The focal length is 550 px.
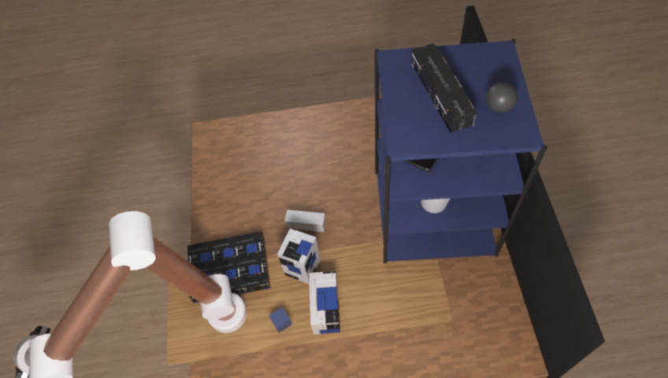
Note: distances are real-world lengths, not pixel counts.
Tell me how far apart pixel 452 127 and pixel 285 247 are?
1.665ft

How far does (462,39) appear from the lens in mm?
1541

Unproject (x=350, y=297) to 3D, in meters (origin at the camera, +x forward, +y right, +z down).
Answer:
(1.367, 0.040, 0.269)

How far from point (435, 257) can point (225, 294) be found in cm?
52.9

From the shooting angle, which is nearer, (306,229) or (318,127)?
(306,229)

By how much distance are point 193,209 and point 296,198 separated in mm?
289

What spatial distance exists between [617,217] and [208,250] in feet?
6.165

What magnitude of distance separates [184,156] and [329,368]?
1763 millimetres

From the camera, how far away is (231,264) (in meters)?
1.392

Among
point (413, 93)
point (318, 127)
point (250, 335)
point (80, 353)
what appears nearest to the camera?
point (413, 93)

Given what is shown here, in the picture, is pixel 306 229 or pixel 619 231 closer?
pixel 306 229

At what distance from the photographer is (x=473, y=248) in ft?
4.591

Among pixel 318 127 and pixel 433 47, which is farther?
pixel 318 127

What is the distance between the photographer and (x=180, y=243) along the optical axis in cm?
251.4

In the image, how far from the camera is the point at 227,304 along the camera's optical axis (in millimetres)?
1221

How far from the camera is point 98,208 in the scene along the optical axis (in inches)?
104.08

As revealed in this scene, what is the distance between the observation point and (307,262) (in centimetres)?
131.1

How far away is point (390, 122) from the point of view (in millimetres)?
1049

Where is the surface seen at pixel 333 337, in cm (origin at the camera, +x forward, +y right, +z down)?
(131.7, -0.1, 35.6)

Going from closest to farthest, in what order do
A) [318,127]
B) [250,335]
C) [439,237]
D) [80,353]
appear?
1. [250,335]
2. [439,237]
3. [318,127]
4. [80,353]

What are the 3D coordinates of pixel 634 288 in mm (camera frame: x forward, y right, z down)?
(2266, 1238, 411)

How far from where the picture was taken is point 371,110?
1.670 metres

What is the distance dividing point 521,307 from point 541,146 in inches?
19.45
